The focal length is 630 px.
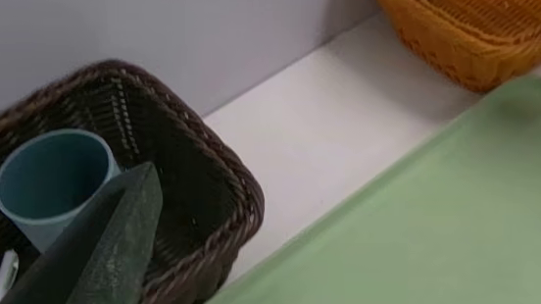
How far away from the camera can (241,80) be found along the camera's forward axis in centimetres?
59.3

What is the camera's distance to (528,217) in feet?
1.508

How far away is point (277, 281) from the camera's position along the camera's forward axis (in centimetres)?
46.2

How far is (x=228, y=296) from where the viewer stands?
0.455 m

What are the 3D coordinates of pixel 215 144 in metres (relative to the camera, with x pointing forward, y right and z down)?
(0.422, -0.034, -0.004)

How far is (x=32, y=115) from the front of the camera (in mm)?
465

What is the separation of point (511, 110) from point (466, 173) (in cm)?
8.2

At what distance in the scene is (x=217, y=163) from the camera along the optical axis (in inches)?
16.21

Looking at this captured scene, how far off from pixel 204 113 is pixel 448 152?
0.222 m

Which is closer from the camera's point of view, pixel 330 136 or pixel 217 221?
pixel 217 221

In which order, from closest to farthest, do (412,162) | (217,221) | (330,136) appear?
(217,221)
(412,162)
(330,136)

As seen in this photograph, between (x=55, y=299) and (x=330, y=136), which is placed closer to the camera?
(x=55, y=299)

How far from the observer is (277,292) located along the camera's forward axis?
0.457 m

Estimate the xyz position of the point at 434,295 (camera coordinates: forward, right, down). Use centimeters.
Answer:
(43.2, 11.7, 10.2)

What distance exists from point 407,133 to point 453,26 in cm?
9.9

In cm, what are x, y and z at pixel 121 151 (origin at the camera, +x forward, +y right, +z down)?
(51.5, -11.5, 0.1)

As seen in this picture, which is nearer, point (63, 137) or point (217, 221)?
point (63, 137)

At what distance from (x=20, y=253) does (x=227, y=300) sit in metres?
0.172

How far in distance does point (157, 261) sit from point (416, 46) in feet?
0.989

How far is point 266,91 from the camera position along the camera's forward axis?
60.4 cm

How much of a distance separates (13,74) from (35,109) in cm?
2.7

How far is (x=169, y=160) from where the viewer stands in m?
0.483

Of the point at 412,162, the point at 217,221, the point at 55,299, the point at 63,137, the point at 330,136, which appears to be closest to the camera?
the point at 55,299
